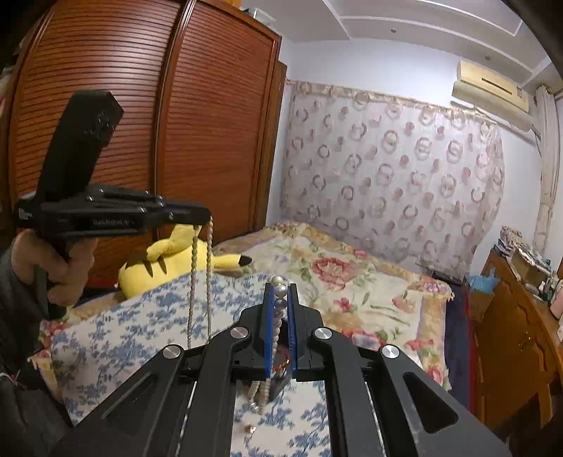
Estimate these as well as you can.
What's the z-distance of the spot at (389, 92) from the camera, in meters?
1.514
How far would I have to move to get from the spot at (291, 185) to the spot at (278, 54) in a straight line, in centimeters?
143.3
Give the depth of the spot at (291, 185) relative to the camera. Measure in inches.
92.2
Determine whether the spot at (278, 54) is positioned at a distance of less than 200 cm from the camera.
yes
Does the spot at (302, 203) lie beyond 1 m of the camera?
yes
